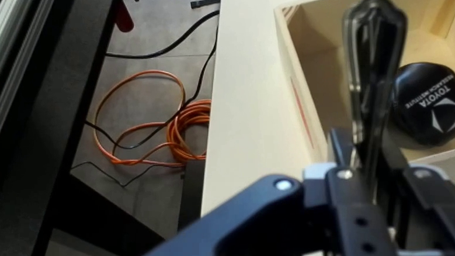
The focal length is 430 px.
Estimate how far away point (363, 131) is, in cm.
15.2
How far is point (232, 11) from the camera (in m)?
0.366
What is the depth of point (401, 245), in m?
0.128
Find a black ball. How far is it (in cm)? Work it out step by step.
Position in the image: (430, 100)
Opposite edges: (430, 63), (430, 146)
Size in the image = 146 - 63 = 83 px
Real size ≈ 5.1 cm
Distance = focal length * real size / size in the image = 430 * 5.1 / 83 = 26.4 cm
